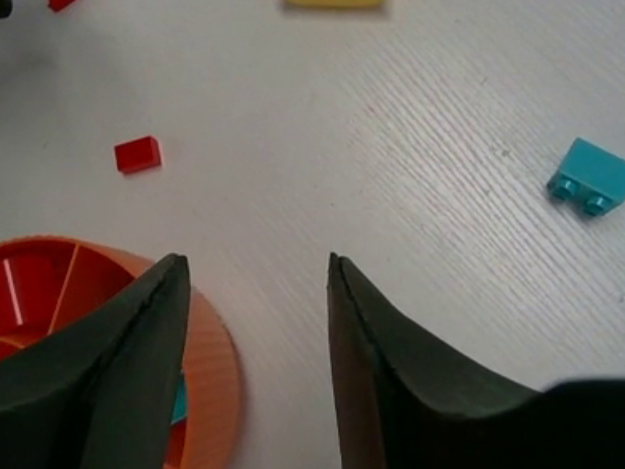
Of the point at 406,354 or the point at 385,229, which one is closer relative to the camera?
the point at 406,354

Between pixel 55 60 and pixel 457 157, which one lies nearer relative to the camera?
pixel 457 157

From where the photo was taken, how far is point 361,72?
351 mm

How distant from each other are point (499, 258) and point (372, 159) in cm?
8.4

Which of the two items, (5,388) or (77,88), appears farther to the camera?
(77,88)

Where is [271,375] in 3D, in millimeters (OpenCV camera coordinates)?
(-22, 75, 338)

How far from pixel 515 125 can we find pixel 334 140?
96 mm

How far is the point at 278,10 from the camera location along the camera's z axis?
36.5 cm

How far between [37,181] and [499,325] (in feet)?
0.924

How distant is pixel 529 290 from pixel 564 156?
0.069 metres

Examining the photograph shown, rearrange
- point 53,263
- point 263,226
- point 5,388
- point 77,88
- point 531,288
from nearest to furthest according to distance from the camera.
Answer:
point 5,388 < point 53,263 < point 531,288 < point 263,226 < point 77,88

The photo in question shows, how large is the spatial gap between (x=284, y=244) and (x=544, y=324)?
138 millimetres

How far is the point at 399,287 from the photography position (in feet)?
1.088

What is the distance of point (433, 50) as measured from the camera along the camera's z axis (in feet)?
1.130

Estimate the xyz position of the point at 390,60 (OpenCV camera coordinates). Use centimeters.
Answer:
(4.3, -9.8, 34.8)

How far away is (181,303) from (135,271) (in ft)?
0.435

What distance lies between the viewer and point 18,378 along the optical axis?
7.5cm

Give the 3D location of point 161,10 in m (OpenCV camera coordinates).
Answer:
(-0.094, -0.140, 0.380)

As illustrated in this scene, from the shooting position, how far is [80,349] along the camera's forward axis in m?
0.087

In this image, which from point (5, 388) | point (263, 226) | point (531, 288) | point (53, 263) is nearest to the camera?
point (5, 388)

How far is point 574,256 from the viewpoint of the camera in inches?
12.50

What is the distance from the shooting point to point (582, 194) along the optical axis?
300 millimetres

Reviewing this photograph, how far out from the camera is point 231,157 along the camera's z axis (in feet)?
1.176
